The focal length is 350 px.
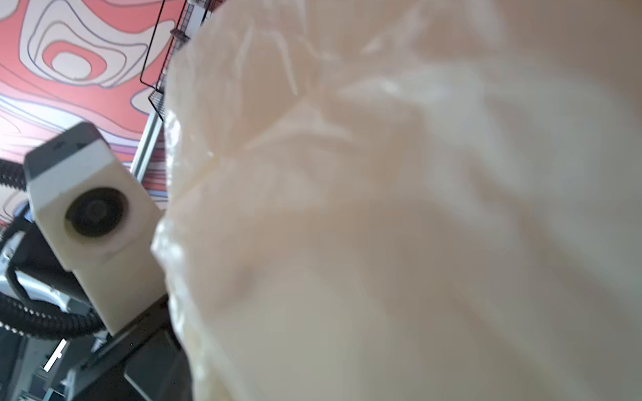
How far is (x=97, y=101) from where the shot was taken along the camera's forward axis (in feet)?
2.038

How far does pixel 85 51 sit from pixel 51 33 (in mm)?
74

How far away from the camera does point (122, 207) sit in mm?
114

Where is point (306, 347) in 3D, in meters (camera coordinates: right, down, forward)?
(-0.004, 0.031, 0.084)

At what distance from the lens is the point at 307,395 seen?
0.076 meters

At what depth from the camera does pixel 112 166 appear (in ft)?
0.336

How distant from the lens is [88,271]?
0.118m

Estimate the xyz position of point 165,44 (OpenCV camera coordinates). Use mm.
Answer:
(-298, -282, 592)

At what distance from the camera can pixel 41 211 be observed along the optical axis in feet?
0.303

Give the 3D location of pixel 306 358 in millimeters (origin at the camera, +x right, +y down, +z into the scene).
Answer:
(-4, 33, 82)

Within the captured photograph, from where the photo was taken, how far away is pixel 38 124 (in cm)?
61.9

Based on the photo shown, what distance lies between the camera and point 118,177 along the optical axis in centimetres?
10.6

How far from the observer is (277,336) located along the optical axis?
0.282ft
